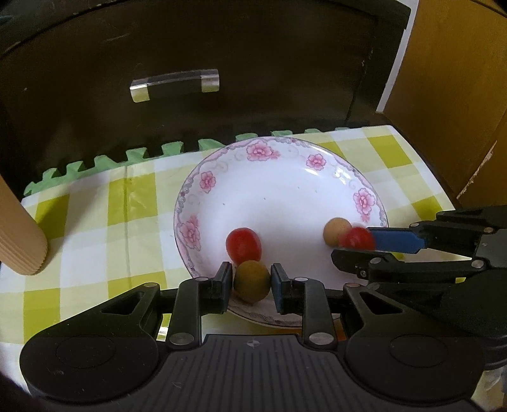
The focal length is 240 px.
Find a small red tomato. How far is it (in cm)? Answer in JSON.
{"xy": [241, 242], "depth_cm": 17.7}
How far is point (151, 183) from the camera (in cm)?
23.6
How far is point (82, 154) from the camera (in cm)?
24.1
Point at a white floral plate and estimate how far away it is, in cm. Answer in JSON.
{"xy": [280, 188], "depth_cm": 23.6}
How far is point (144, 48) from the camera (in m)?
0.171
